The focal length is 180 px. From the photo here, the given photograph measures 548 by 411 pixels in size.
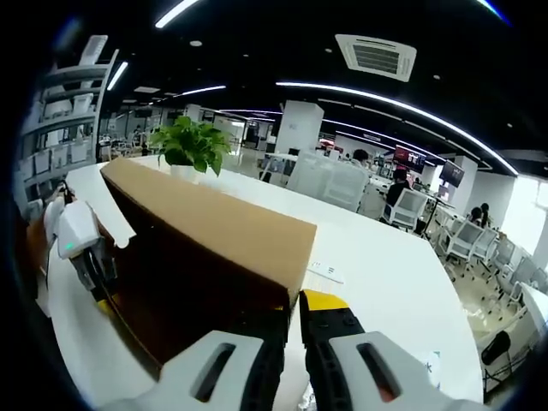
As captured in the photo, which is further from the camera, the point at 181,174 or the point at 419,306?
the point at 181,174

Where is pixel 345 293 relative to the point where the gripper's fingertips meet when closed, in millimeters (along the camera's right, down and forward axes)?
(125, 141, 240)

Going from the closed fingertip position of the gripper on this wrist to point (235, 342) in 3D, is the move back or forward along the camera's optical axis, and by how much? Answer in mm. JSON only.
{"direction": "back", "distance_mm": 76}

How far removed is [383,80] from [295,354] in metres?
3.864

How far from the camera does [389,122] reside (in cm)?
460.0

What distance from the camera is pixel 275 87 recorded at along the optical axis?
4130mm

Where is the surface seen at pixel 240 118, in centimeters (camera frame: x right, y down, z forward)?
(-160.5, -310.8, 554.7)

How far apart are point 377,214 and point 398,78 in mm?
2313

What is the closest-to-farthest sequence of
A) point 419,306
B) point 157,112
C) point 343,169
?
point 419,306, point 343,169, point 157,112

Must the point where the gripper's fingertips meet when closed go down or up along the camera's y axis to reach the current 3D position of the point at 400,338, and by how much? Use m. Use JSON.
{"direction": "down", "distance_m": 0.213}

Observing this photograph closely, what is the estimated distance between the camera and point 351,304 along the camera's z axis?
0.338 meters

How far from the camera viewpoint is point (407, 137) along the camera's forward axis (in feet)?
15.397

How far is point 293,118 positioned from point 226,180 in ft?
15.833

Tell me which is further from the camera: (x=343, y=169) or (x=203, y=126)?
(x=343, y=169)

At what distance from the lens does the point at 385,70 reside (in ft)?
5.741

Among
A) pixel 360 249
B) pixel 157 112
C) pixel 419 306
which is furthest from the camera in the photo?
pixel 157 112

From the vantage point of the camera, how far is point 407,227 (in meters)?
2.371

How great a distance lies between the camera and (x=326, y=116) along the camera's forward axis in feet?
17.351

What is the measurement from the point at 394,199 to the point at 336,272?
7.940 feet

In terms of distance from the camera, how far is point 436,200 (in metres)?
2.410

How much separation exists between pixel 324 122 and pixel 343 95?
1526 millimetres

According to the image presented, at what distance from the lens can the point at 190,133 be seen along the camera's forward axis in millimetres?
589

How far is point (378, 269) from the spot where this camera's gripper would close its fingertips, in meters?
0.463

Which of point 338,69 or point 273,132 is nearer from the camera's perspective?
point 338,69

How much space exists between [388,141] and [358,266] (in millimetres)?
6038

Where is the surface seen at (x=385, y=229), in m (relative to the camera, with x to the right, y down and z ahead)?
(0.498, 0.108, 0.806)

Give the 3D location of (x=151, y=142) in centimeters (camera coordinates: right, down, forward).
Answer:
(-57.4, -28.1, 57.1)
